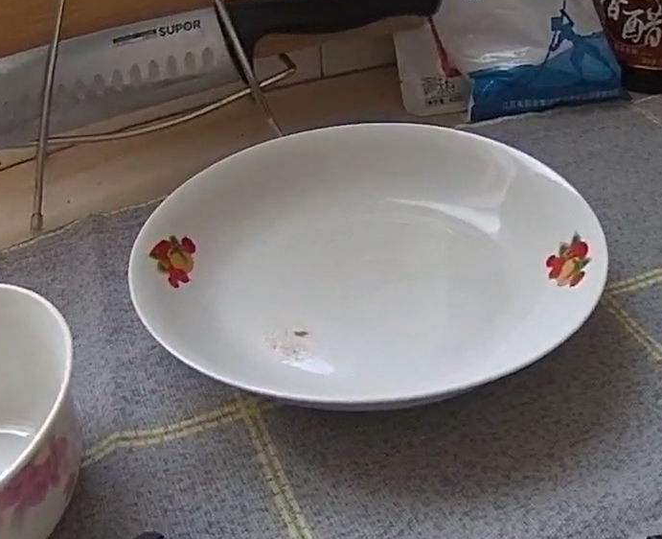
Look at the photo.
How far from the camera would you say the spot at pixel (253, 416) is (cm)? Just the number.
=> 24.5
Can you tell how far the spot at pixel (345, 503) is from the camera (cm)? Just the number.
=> 21.3
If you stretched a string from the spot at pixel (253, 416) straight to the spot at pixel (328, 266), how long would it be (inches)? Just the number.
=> 3.3
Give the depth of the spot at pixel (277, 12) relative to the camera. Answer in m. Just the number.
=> 0.371
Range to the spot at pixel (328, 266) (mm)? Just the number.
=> 305
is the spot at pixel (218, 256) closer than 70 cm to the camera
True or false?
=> True
